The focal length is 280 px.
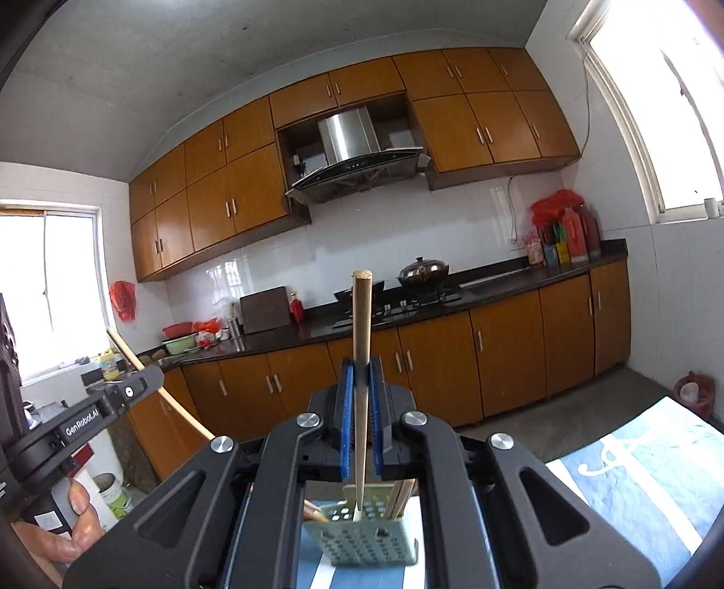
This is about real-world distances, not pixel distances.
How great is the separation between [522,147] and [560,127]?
1.380 feet

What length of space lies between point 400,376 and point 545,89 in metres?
2.223

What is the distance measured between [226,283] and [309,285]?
0.765 meters

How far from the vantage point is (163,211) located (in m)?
1.776

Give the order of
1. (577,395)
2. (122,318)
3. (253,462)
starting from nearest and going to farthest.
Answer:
(253,462)
(577,395)
(122,318)

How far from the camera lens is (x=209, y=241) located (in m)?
1.731

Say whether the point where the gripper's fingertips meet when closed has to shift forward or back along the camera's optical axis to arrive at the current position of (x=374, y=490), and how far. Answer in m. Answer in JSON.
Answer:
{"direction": "forward", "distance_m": 0.161}

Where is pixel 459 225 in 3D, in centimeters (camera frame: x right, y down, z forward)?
(69.0, -48.0, 184.0)

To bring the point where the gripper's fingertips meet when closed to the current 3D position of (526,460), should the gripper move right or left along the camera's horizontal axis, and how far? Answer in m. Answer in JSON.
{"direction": "right", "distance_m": 0.042}

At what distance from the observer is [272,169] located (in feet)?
5.284

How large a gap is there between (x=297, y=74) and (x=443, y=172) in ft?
4.315

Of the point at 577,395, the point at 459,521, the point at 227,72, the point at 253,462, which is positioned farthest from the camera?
the point at 227,72

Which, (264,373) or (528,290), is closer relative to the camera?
(528,290)

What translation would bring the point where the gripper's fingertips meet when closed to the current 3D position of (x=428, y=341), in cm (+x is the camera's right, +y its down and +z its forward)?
(33.7, 20.2, 125.1)

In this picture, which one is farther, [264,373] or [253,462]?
[264,373]

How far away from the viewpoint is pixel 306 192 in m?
1.652

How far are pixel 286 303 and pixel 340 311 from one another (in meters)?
0.410

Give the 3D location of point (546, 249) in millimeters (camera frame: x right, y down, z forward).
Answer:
(1269, -308, 1601)

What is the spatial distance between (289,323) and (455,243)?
1326mm

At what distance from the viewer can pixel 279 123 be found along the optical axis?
157.3cm

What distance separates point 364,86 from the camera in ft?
4.816

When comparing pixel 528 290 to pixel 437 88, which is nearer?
pixel 528 290

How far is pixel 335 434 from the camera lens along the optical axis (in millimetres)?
75

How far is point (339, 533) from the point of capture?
245 millimetres

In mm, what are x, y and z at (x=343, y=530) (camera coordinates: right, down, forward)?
(-22, 279, 242)

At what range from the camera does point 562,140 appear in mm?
1309

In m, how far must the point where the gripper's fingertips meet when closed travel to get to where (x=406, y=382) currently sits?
1.379
